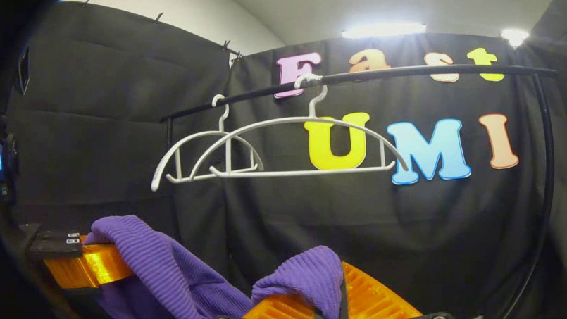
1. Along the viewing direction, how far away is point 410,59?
948 millimeters
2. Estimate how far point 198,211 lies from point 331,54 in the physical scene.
1205 millimeters
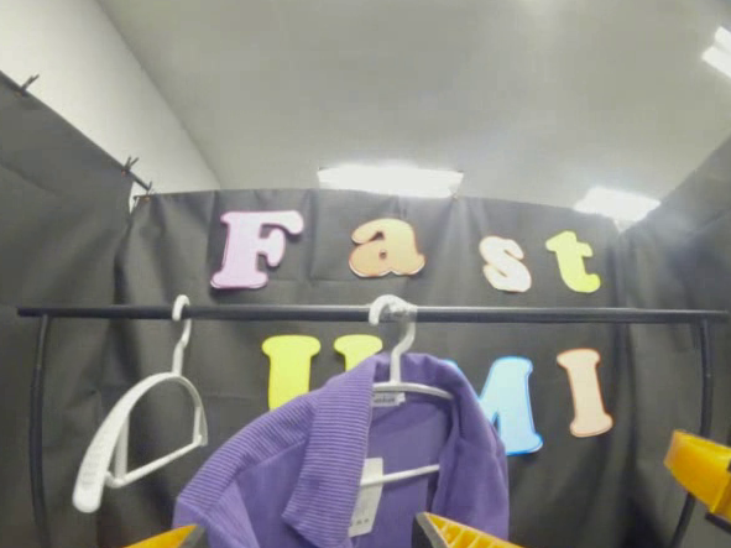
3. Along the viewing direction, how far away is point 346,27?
1624 millimeters
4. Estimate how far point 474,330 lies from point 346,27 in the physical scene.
1705 millimeters
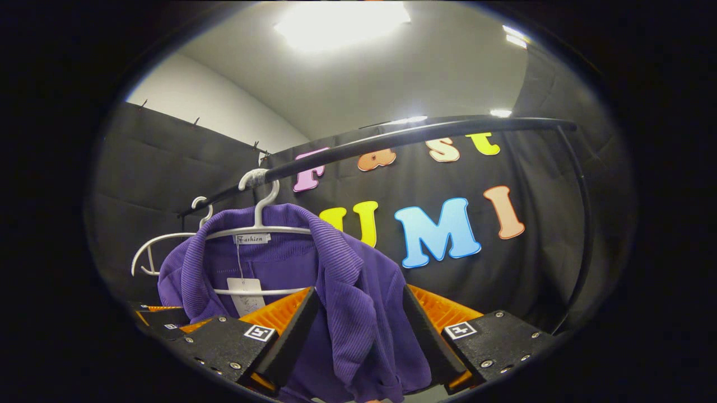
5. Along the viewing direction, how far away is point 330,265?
188 millimeters
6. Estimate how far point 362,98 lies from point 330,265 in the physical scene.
2396 millimeters
